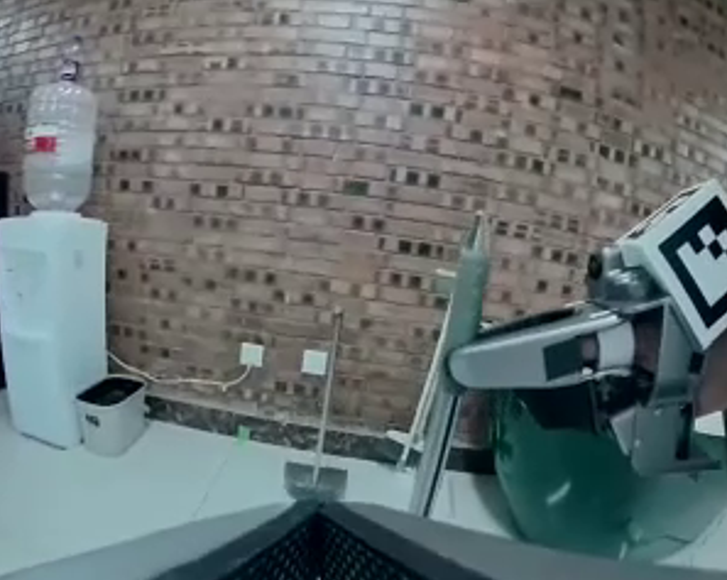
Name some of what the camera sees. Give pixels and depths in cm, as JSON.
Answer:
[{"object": "handle", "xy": [449, 382], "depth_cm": 22.7}]

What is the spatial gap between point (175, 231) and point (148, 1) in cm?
96.8

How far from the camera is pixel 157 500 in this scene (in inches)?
37.32

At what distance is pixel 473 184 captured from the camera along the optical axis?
128.1 centimetres

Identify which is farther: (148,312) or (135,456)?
(148,312)

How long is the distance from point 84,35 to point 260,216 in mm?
1146

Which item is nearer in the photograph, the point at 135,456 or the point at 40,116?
the point at 40,116

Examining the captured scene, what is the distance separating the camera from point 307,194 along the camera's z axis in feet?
4.192

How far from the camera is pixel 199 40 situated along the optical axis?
3.866 feet

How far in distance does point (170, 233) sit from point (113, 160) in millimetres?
394

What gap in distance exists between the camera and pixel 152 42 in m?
1.172

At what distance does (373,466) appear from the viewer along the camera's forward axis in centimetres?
138.1

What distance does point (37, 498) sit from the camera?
779 mm

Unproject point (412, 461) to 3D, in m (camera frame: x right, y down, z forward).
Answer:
(0.208, 0.676, 1.387)

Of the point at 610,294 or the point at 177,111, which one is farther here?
the point at 177,111

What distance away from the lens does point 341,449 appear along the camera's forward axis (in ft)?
4.606

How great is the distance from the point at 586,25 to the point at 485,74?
19.37 inches

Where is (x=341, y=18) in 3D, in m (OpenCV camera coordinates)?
(-0.052, -0.970, 1.182)
